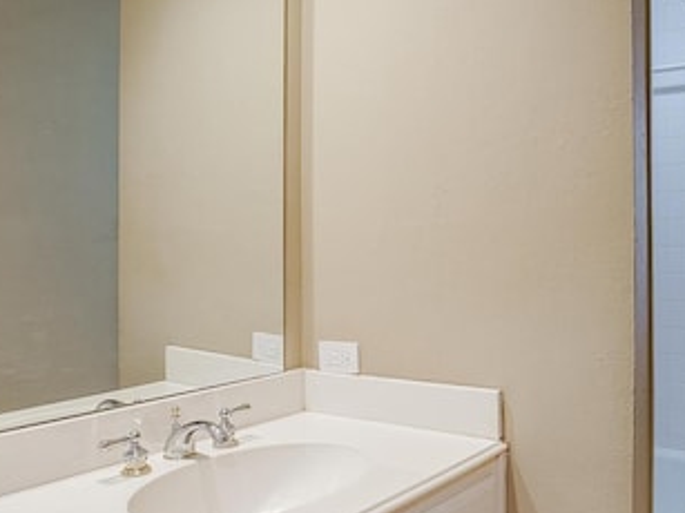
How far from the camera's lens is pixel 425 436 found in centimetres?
147

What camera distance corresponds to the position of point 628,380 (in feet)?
4.12

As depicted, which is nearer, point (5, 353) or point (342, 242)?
point (5, 353)

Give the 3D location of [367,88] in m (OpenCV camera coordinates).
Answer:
(0.06, -0.39, 1.63)

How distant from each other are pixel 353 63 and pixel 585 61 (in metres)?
0.57

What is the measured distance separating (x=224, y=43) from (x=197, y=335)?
69 centimetres

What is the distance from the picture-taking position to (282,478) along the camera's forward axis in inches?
56.3

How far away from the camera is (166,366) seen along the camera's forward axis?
5.03 feet

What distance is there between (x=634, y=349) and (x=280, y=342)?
0.84 metres

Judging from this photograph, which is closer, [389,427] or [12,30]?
[12,30]

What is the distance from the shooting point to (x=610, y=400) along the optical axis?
1277 mm

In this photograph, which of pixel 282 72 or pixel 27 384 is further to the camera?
pixel 282 72

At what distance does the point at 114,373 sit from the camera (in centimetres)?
144

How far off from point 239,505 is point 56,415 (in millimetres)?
371

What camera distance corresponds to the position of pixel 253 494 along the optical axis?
1.40 metres

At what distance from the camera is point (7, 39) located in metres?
1.27

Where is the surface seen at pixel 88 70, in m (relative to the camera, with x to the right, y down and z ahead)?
(-0.48, -0.36, 1.41)

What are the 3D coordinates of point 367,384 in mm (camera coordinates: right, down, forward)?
(63, 297, 1613)

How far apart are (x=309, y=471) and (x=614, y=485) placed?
23.8 inches

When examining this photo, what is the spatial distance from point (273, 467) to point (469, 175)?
0.72 meters

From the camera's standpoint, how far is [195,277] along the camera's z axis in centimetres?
162
